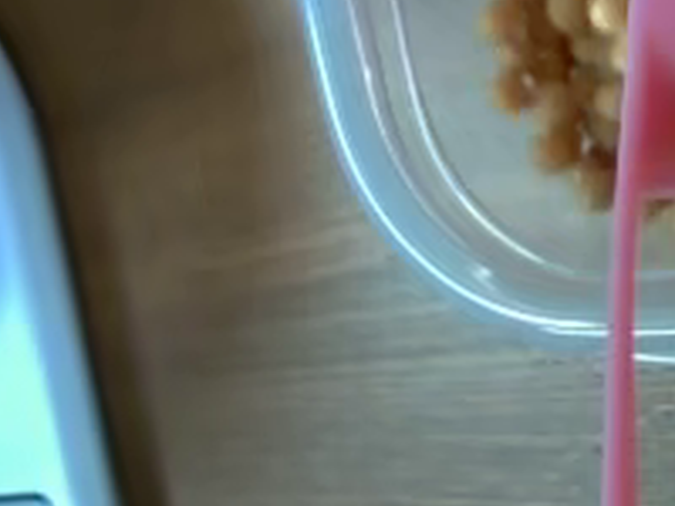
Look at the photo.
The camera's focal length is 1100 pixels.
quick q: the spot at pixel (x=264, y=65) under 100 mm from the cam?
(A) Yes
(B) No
B

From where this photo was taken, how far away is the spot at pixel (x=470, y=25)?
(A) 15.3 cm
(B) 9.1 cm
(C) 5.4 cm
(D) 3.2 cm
A

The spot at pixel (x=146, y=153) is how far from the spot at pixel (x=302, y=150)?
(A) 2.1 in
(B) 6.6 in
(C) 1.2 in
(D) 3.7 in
A

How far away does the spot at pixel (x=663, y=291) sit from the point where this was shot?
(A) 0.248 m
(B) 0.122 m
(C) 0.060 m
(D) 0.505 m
B

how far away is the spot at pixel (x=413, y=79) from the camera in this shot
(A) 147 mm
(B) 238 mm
A

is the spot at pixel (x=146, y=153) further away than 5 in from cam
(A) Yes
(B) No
A

